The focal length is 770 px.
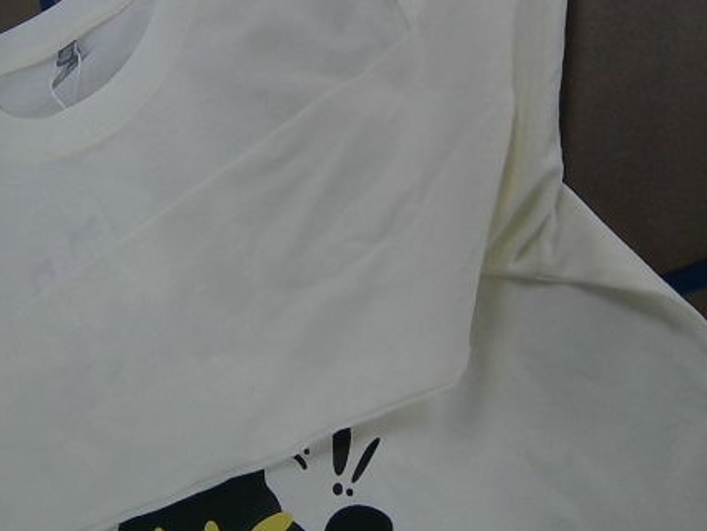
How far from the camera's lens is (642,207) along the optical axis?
30.0cm

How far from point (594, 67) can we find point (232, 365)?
8.25 inches

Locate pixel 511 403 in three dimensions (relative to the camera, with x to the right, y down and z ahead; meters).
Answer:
(0.063, 0.055, 0.314)

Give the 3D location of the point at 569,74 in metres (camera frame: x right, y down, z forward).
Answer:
(0.089, -0.079, 0.316)

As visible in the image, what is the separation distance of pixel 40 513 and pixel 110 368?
87mm

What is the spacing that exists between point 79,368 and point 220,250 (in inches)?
4.10

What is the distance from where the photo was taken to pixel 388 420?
1.098ft

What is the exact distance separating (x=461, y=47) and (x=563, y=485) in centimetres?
18.2

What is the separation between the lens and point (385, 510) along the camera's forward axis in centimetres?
33.3

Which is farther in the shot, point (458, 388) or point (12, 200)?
point (12, 200)

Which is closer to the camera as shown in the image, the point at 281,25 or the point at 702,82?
the point at 702,82

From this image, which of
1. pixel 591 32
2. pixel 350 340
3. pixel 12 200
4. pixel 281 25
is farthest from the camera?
pixel 12 200

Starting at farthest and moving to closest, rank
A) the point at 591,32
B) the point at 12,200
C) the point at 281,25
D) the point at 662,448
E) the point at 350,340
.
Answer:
the point at 12,200
the point at 281,25
the point at 350,340
the point at 591,32
the point at 662,448

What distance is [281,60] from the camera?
1.221 feet

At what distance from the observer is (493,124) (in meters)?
0.305

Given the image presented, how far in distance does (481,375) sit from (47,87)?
29.4 cm

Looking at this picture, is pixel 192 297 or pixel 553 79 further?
pixel 192 297

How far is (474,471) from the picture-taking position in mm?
319

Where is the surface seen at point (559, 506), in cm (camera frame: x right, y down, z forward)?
(8.0, 9.3, 30.5)

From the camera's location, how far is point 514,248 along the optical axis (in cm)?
31.8

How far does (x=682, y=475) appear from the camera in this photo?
0.946 ft

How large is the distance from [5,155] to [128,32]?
0.106 metres

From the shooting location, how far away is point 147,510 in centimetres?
38.1
